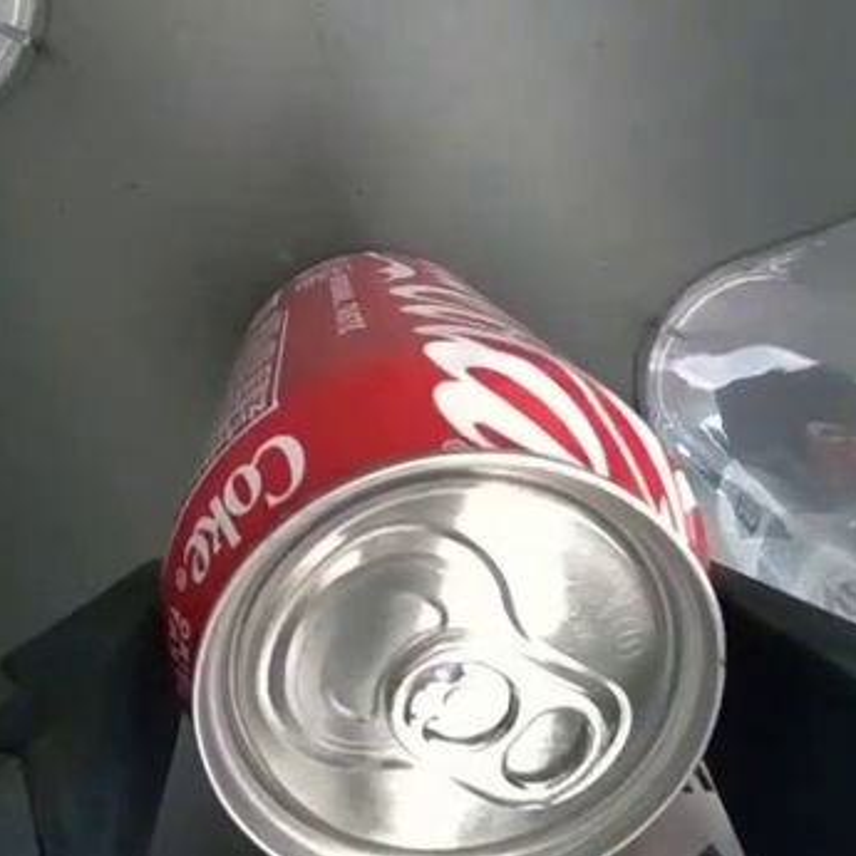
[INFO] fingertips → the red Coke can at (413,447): 42 mm
